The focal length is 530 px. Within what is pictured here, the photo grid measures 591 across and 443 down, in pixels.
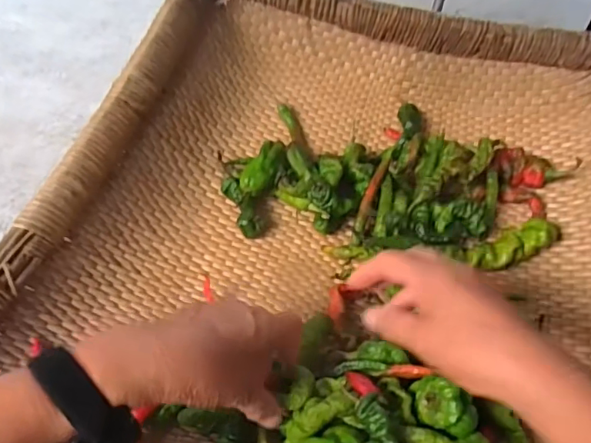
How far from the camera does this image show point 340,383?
408mm

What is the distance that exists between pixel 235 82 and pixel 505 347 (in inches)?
18.06

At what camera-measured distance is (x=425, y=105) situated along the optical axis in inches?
26.84

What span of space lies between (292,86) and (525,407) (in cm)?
48.7

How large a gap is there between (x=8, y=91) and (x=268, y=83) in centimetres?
111.0

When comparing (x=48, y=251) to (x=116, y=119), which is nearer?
(x=48, y=251)

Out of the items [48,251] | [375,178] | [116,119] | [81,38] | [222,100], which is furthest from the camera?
[81,38]

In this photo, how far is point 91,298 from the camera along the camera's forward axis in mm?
470

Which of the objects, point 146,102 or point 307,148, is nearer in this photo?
point 146,102

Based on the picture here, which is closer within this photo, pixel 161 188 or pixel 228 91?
pixel 161 188

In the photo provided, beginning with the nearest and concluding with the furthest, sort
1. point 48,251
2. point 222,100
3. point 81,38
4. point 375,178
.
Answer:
point 48,251
point 375,178
point 222,100
point 81,38

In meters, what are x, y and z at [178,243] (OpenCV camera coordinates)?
(-0.119, 0.022, 0.539)

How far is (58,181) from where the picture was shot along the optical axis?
463 mm

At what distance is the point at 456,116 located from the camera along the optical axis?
0.683m

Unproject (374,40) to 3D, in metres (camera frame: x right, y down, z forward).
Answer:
(0.093, -0.215, 0.641)

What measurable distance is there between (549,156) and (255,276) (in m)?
0.375

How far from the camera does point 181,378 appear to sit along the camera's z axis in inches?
11.74

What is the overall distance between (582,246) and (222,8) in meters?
0.477

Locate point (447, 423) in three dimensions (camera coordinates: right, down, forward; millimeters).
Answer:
(102, 136, 368)

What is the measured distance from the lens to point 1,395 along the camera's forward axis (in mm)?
262

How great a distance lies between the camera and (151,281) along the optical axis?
1.661 ft

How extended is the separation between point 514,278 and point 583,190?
5.14 inches

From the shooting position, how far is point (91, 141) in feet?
1.613
